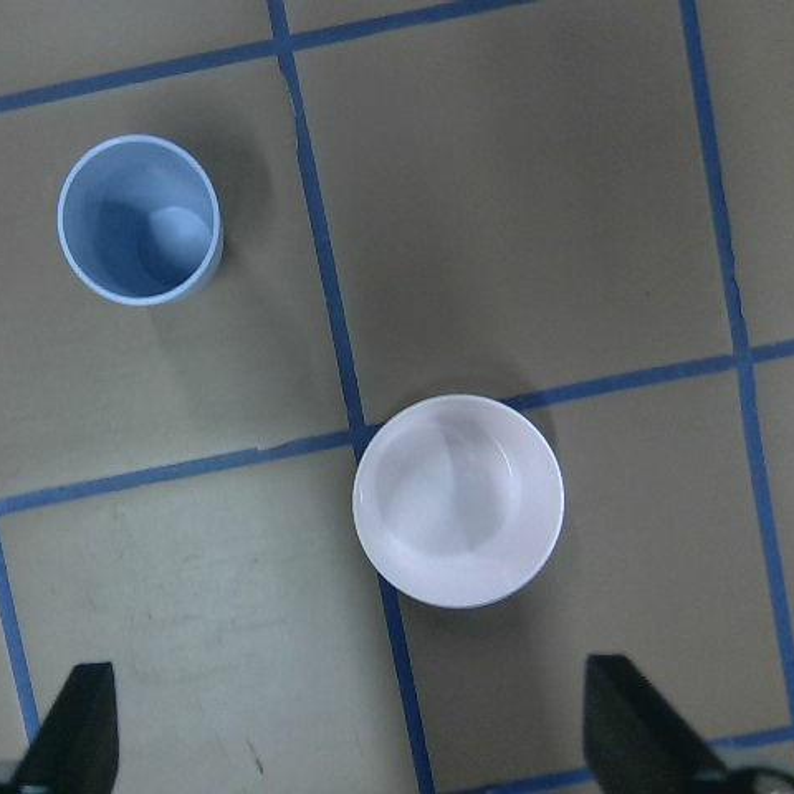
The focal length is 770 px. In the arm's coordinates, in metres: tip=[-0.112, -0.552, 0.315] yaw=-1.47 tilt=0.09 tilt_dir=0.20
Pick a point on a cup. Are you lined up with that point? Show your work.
Cup: at (139, 219)
Spot straight below the gripper: (315, 478)
Offset right in the image ≈ -0.103 m
Offset up in the image ≈ 0.163 m
Image right, in the arm's axes = (cos(yaw), sin(yaw)) = (cos(-1.47), sin(-1.47)) = (0.101, -0.995)
Image up, in the arm's axes = (-sin(yaw), cos(yaw)) = (0.995, 0.101)
Move = offset right × image right + offset up × image up = -0.103 × (0.101, -0.995) + 0.163 × (0.995, 0.101) = (0.152, 0.119) m
New position = tip + move = (-0.112, -0.552) + (0.152, 0.119) = (0.040, -0.433) m
Distance to move = √(0.152² + 0.119²) = 0.193 m
Lined up (within 0.02 m)? 0.193 ≥ 0.02, so no
